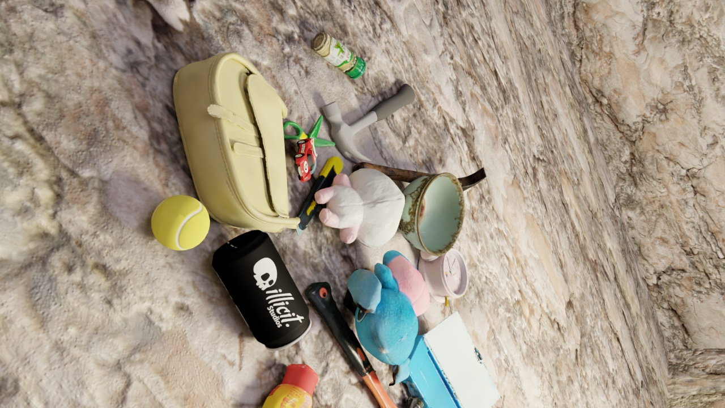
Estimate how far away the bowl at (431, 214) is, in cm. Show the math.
Opposite edges: (436, 174), (437, 256)
True span across the view ≈ 15.9 cm
Span in pixels = sqrt((437 - 436)^2 + (256 - 174)^2) = 82 px
Focal length ≈ 520 px
Distance from the camera = focal length * true span / span in pixels = 520 * 15.9 / 82 = 100.8 cm
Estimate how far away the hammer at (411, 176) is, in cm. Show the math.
Opposite edges: (352, 171), (484, 178)
True span across the view ≈ 26.5 cm
Span in pixels = sqrt((484 - 352)^2 + (178 - 171)^2) = 132 px
Distance from the camera = focal length * true span / span in pixels = 520 * 26.5 / 132 = 104.4 cm
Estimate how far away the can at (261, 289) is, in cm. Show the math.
Opposite edges: (233, 238), (295, 343)
True span across the view ≈ 16.0 cm
Span in pixels = sqrt((295 - 233)^2 + (343 - 238)^2) = 122 px
Distance from the camera = focal length * true span / span in pixels = 520 * 16.0 / 122 = 68.2 cm
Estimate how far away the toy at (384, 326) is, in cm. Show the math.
Opposite edges: (391, 250), (391, 385)
True span across the view ≈ 22.1 cm
Span in pixels = 385 - 250 = 135 px
Distance from the camera = focal length * true span / span in pixels = 520 * 22.1 / 135 = 85.1 cm
